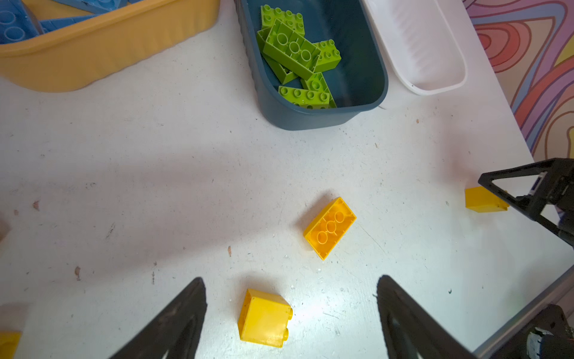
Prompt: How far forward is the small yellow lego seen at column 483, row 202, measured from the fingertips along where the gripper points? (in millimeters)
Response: 200

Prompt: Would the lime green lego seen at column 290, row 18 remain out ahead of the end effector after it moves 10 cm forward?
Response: yes

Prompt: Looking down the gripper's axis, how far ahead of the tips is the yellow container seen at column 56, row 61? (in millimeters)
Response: 121

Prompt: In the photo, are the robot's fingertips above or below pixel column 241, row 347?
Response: above

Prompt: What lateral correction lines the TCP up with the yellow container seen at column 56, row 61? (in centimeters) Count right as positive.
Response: -18.2

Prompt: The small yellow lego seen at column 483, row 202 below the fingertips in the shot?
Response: no

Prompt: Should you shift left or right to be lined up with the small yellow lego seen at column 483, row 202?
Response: right

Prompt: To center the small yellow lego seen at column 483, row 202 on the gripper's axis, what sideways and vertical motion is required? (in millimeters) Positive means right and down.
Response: [310, 89]

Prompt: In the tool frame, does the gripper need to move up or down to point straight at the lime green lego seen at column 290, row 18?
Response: up

